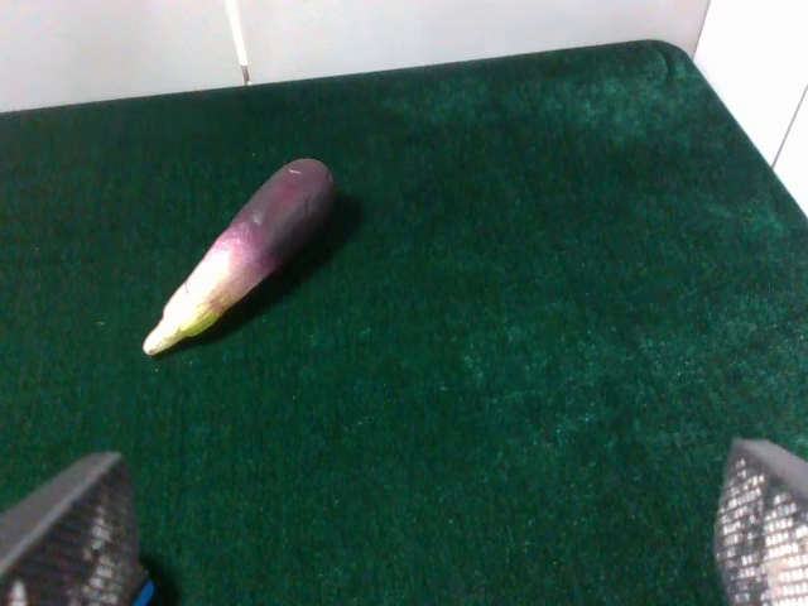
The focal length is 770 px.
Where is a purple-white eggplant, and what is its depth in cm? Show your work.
Location: (243, 253)
Opposite edges: (159, 353), (326, 167)
Size in pixels = √((326 - 159)² + (353 - 167)²) = 250 px
Actual size ≈ 16.5 cm
Distance = focal length × actual size / size in pixels = 770 × 16.5 / 250 = 50.8 cm
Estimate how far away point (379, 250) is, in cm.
53.2
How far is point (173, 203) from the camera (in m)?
0.56
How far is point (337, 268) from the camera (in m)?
0.52
